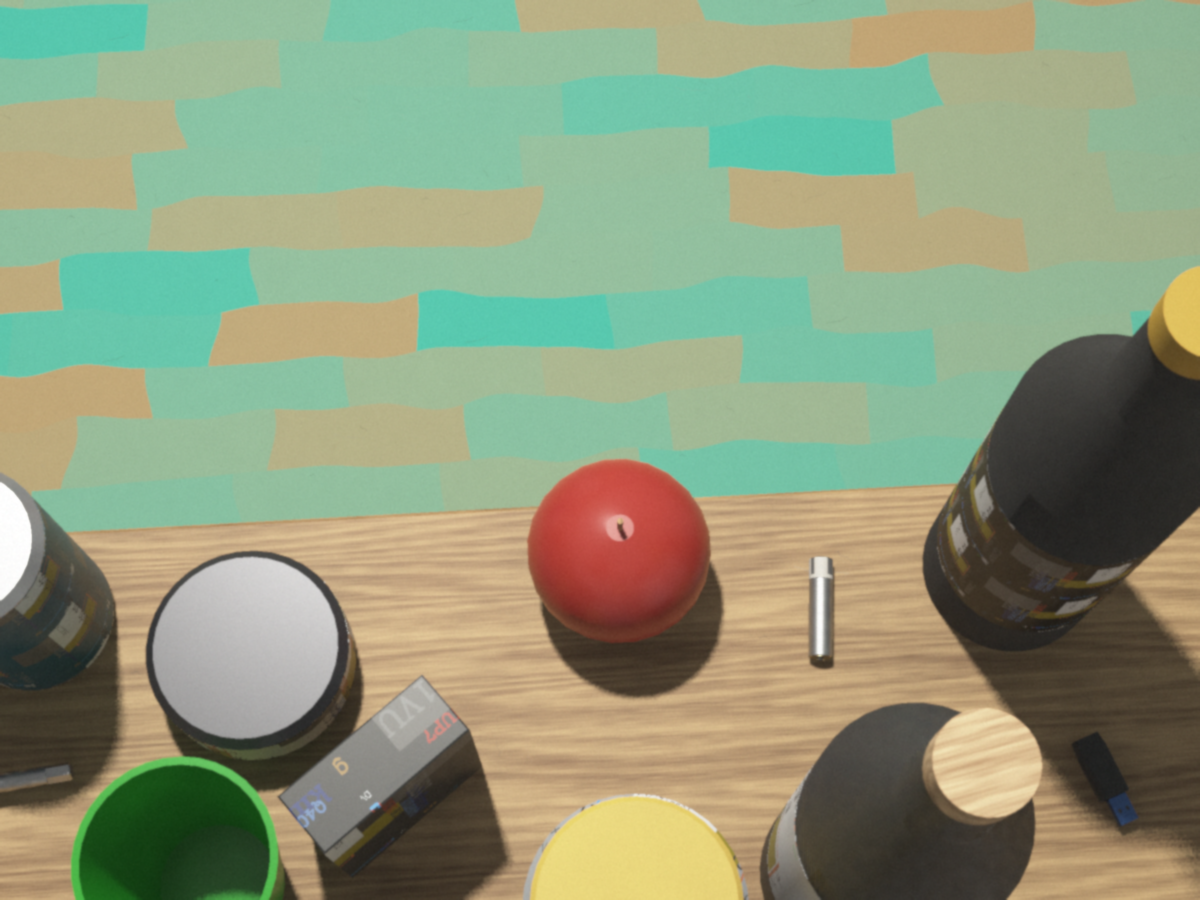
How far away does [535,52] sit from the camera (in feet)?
5.695

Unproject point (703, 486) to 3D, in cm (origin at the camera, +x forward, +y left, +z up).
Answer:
(161.3, -8.5, -3.0)

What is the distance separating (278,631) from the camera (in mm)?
819

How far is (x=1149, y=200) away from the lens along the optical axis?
169.4 cm

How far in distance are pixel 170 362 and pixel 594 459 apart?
36.6 centimetres

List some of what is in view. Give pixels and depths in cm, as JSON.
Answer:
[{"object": "can", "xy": [251, 655], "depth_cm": 81.6}, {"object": "plug", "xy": [1104, 776], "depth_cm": 82.7}]

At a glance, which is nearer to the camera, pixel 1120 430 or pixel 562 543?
pixel 1120 430

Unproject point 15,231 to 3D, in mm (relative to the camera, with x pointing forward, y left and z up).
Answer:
(1681, 501, 187)

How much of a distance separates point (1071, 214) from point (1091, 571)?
1027 mm

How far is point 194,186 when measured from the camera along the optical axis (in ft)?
5.560

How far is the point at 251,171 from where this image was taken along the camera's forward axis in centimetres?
169.9

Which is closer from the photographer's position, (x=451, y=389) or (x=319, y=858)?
(x=319, y=858)

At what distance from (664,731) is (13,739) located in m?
0.279

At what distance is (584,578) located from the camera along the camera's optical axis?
2.611 ft

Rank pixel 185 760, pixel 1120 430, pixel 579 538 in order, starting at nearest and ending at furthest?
1. pixel 1120 430
2. pixel 185 760
3. pixel 579 538

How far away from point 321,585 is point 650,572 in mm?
142

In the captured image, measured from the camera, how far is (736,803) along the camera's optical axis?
833 mm

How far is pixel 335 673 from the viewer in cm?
81.5
